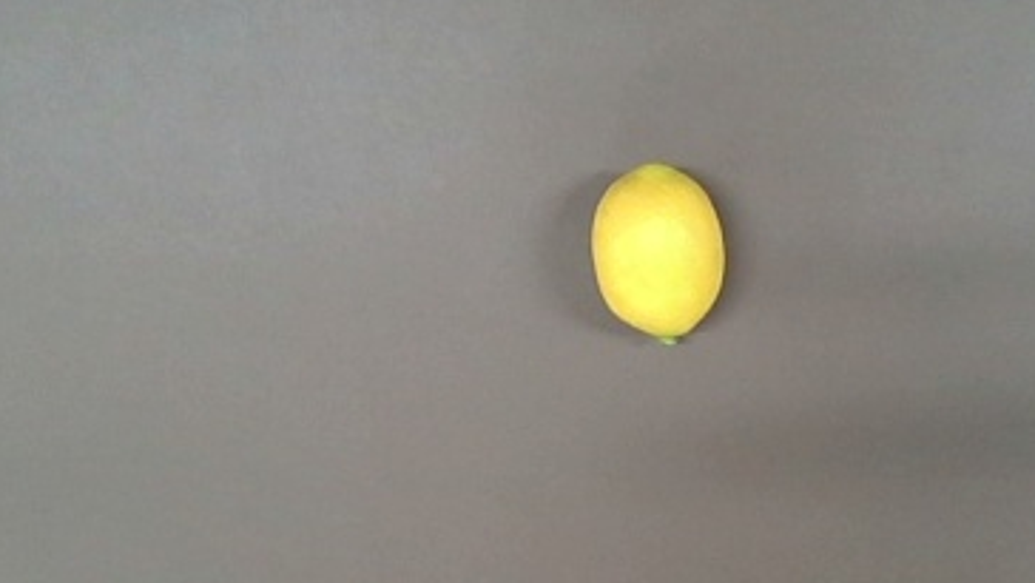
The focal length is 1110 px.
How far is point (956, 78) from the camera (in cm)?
56.7
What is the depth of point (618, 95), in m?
0.571
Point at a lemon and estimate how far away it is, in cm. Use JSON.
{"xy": [661, 243], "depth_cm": 52.7}
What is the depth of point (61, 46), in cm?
56.8
